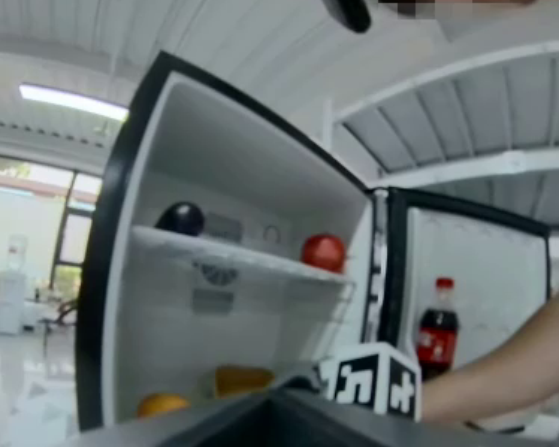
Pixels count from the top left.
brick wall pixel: Not in this picture.
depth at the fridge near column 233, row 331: 16.1 inches.
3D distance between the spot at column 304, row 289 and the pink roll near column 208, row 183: Pink roll not visible.
